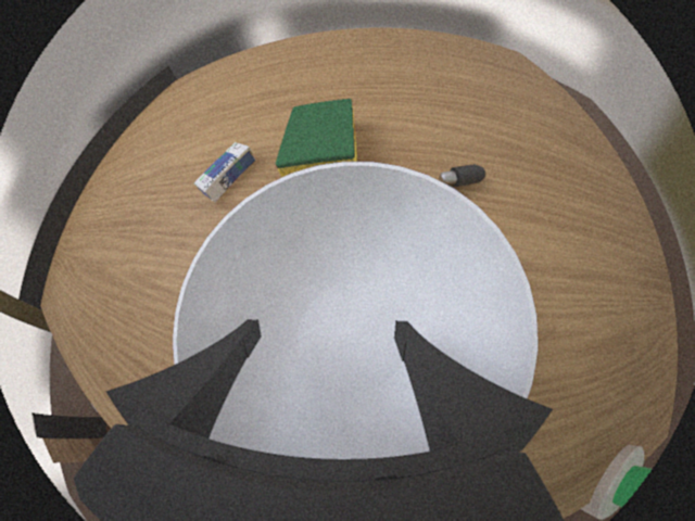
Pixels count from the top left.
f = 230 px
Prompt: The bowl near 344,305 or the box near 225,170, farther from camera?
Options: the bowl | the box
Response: the box

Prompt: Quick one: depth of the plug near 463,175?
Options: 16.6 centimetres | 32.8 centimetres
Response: 16.6 centimetres

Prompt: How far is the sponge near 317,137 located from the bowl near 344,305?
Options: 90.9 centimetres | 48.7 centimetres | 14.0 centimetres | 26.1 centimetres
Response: 14.0 centimetres

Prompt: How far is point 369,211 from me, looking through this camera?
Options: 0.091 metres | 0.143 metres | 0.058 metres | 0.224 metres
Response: 0.143 metres

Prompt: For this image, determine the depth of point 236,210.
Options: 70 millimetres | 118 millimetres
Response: 118 millimetres

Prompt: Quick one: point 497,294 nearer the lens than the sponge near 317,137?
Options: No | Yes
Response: Yes

